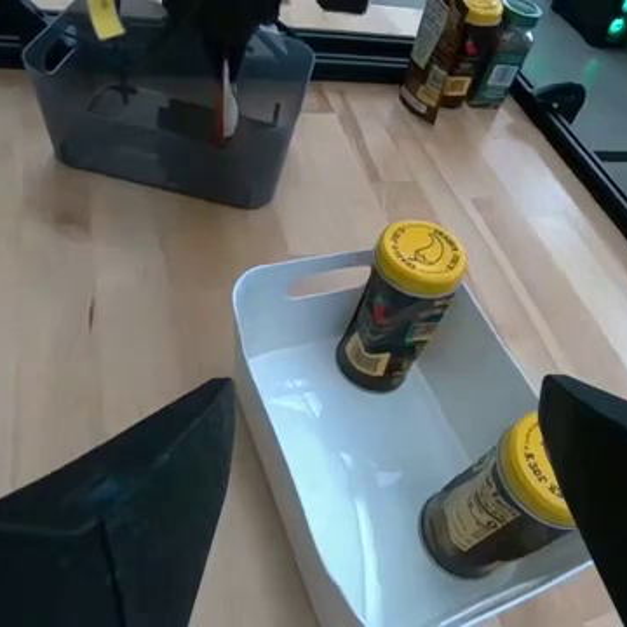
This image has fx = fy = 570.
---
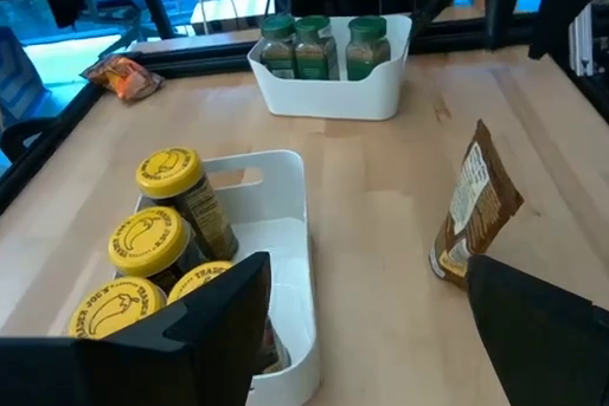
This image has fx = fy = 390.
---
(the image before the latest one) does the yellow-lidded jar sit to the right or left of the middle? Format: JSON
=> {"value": "right"}
